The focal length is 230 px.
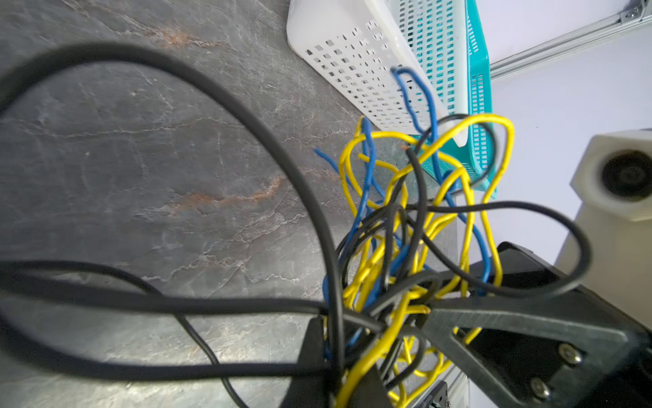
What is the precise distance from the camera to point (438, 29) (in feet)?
1.139

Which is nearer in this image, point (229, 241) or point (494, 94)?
point (229, 241)

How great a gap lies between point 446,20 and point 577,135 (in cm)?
49.0

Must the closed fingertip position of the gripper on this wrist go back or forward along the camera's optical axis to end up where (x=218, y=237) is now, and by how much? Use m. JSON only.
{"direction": "forward", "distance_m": 0.067}

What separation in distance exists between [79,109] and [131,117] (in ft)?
0.065

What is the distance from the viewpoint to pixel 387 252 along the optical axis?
0.092 m

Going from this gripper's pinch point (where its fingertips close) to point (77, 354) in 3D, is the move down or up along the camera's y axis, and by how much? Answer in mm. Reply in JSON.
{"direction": "down", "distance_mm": 18}

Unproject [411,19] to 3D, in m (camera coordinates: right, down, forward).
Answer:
(0.132, -0.275, 0.373)

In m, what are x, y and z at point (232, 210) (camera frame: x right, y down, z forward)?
(-0.073, 0.007, 0.170)

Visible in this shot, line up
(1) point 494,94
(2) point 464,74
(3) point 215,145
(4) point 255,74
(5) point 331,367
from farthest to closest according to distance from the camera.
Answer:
(1) point 494,94
(2) point 464,74
(4) point 255,74
(3) point 215,145
(5) point 331,367

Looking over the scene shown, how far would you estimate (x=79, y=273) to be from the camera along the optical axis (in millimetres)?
112

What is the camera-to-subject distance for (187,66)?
14.6 cm

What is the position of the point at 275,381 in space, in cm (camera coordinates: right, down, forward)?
(-4.5, 13.7, 18.6)

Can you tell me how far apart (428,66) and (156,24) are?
1.104ft

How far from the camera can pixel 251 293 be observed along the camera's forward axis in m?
0.176

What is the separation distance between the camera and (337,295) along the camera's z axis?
0.245 feet

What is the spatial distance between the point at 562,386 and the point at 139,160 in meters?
0.238

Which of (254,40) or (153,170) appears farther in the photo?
(254,40)

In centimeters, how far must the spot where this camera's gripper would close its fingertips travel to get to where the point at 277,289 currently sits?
11.1

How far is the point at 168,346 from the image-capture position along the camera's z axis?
0.446ft

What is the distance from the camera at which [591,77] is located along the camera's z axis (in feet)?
1.828

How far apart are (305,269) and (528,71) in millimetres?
818

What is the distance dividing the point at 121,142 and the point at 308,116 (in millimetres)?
152

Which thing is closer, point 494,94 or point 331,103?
point 331,103

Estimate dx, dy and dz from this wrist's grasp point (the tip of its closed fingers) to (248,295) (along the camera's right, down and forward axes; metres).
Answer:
(-0.062, 0.017, 0.080)

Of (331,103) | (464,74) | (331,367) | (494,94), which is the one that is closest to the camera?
(331,367)

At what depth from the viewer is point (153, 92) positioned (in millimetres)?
139
